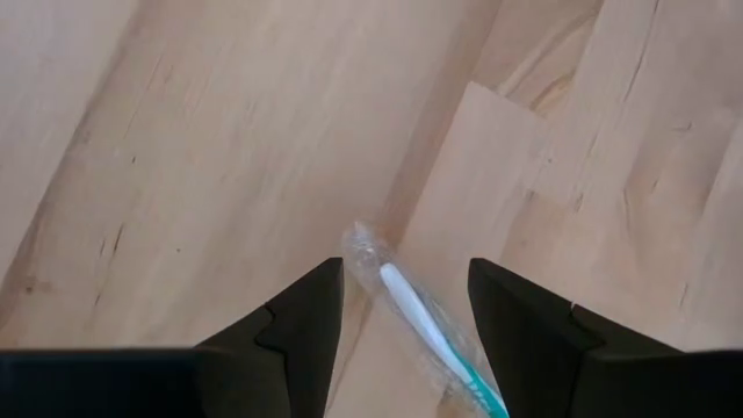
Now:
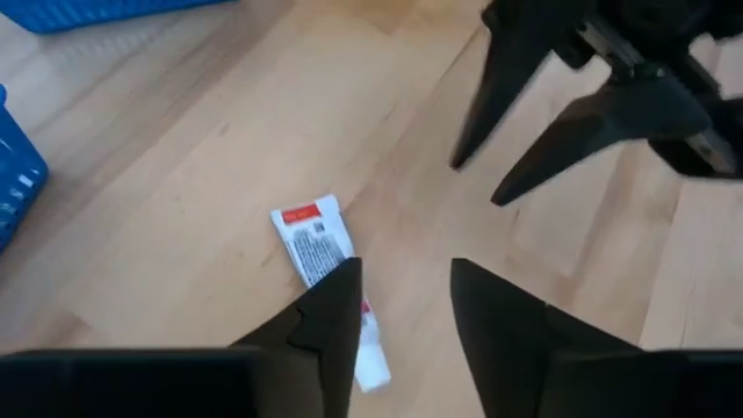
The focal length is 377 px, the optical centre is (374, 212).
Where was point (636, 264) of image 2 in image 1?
out of view
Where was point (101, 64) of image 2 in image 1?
out of view
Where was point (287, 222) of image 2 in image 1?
out of view
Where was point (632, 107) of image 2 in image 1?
moved
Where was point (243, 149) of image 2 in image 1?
out of view
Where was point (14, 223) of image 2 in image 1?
out of view
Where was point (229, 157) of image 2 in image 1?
out of view
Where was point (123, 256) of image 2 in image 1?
out of view
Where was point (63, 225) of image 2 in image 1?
out of view
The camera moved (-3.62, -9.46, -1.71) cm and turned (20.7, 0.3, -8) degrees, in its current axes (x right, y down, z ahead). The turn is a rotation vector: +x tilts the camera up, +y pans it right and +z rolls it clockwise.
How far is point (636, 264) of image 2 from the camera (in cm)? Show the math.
Match in image 1: out of view, so can't triangulate
Estimated depth ≈ 23.7 cm
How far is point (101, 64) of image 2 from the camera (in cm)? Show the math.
Match in image 1: out of view, so can't triangulate
Estimated depth ≈ 21.6 cm
